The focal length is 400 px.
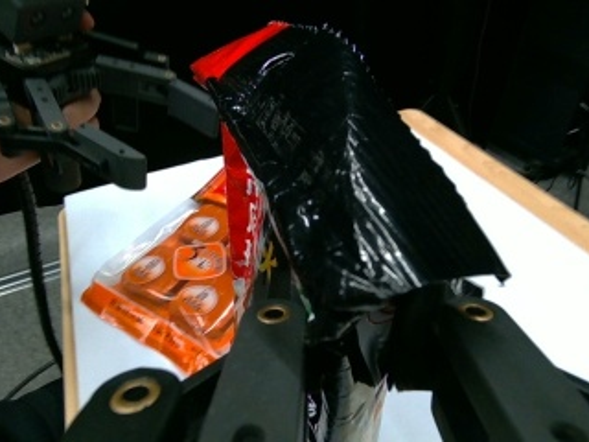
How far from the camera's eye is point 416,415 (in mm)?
304

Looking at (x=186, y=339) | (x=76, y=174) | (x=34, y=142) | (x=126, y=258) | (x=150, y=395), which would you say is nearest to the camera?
(x=150, y=395)

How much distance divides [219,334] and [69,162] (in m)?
0.180

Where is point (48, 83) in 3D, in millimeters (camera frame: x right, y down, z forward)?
(-141, -79, 237)

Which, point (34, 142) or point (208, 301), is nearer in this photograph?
point (34, 142)

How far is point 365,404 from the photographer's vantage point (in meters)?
0.082

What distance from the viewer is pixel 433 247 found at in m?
0.063

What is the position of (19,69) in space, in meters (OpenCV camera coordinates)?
(-0.152, -0.084, 0.230)

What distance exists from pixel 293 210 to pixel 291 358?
0.088 feet

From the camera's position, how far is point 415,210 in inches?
2.63

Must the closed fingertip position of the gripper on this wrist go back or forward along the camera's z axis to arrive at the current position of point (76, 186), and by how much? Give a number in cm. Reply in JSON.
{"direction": "forward", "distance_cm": 21.1}

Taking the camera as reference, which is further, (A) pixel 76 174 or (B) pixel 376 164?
(A) pixel 76 174

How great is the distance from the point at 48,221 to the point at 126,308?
4.409 feet

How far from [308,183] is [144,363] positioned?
1.096ft

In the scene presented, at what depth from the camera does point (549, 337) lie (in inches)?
13.59

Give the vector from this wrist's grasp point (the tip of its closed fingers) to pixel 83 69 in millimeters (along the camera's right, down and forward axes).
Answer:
(-145, -101, 142)

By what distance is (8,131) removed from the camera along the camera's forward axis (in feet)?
0.705

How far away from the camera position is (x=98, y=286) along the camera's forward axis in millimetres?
405

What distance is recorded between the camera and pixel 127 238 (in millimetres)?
470

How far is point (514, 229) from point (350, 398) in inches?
17.55

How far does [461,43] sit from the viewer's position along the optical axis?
1.365 metres

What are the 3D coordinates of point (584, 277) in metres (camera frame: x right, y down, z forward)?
(0.299, 0.058, 0.393)

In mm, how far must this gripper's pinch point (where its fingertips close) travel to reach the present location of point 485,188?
464

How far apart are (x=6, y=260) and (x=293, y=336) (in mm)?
1613

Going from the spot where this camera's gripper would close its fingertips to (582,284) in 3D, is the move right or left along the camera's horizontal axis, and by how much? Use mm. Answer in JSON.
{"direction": "right", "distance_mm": 277}

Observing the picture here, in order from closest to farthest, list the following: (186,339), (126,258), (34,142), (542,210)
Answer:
(34,142)
(186,339)
(126,258)
(542,210)

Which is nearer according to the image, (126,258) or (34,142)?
(34,142)
